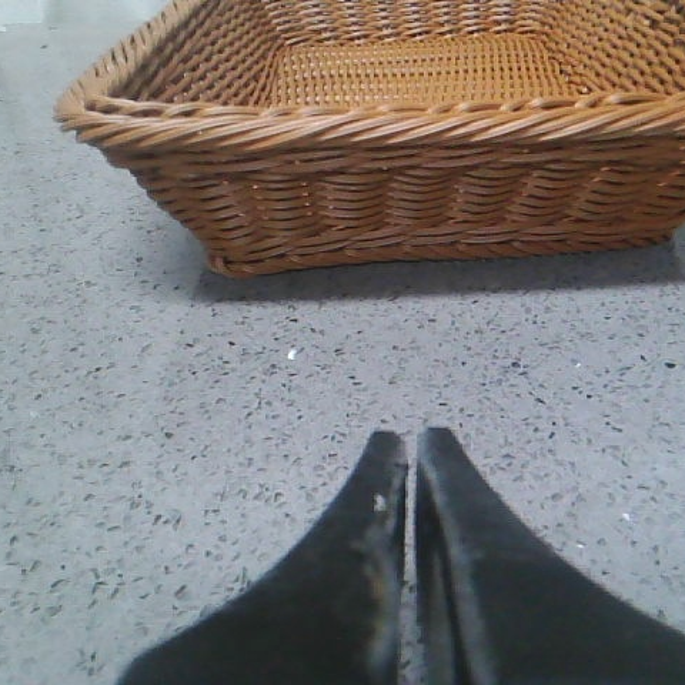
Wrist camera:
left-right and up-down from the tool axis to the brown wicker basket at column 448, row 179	0.015 m to the right, 0.034 m up
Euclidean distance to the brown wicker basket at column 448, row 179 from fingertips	0.128 m
